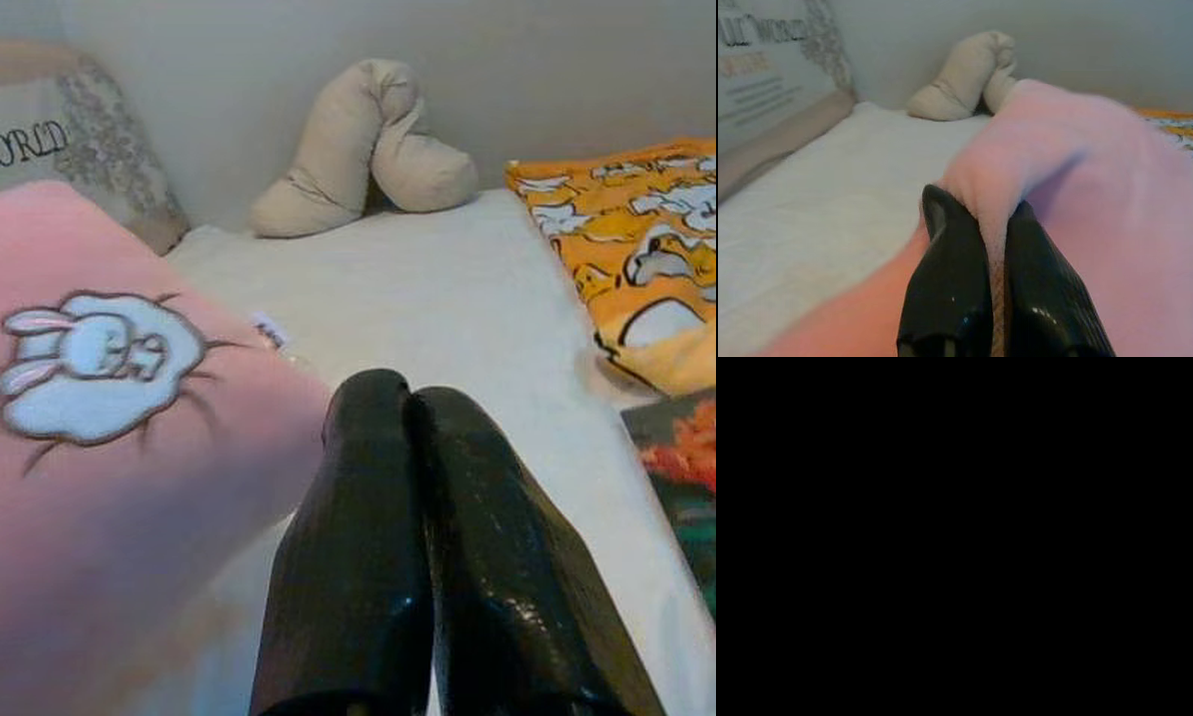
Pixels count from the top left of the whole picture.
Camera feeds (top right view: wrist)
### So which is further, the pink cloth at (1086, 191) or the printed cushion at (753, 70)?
printed cushion

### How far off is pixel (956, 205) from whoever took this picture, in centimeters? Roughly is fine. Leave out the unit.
8

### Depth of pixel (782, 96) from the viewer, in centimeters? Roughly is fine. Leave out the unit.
79

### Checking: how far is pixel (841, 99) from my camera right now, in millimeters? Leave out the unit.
1116

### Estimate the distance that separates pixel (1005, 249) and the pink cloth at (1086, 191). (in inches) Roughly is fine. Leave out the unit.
2

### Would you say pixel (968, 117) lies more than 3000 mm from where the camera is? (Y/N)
N

